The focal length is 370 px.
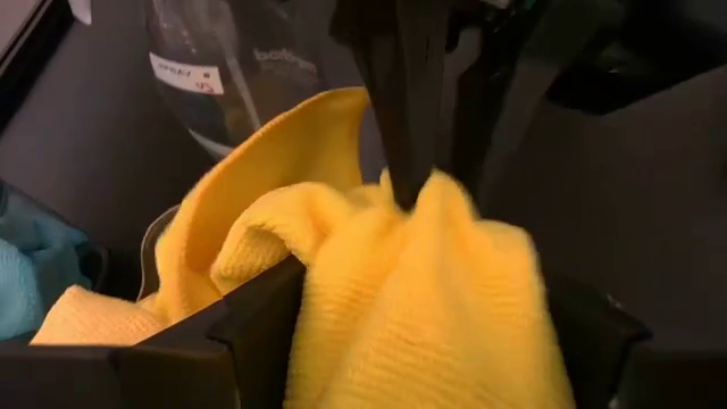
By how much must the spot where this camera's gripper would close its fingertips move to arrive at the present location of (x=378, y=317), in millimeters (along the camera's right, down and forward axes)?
(-8, 3, -36)

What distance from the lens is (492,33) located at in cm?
13.8

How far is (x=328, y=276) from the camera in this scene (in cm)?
8.6

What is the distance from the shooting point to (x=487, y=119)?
4.60 inches

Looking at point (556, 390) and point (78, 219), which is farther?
point (78, 219)

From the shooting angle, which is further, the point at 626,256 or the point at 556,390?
the point at 626,256

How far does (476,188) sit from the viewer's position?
0.110m

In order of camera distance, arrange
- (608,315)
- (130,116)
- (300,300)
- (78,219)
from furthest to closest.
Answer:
(130,116)
(78,219)
(300,300)
(608,315)

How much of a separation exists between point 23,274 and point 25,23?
1.257 feet

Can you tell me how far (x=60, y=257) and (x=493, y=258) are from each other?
323 millimetres

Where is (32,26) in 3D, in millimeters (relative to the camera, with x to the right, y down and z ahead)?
(-380, -206, 415)

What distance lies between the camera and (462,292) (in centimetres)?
7.6

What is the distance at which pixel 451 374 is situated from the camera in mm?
66

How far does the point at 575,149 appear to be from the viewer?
1.044 feet

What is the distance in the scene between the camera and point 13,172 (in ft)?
1.151

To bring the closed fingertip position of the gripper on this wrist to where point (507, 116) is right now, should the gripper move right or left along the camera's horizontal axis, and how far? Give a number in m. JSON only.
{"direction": "right", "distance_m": 0.033}

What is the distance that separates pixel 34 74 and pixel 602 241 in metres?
0.591

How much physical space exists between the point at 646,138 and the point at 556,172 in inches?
3.53

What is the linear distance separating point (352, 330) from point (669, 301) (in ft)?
0.939

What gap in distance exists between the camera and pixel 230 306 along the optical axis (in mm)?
70

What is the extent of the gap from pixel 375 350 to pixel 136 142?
0.375 meters

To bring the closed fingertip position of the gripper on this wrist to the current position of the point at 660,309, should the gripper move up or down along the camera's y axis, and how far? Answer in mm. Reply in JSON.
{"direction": "down", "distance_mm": 53}

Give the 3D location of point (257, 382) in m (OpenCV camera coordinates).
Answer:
(-0.021, 0.033, 0.069)

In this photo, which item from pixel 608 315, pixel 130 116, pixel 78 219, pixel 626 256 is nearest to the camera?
pixel 608 315

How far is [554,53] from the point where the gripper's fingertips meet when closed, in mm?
83

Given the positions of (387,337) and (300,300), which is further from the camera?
(300,300)

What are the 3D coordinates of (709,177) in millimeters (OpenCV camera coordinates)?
(281, -25, 298)
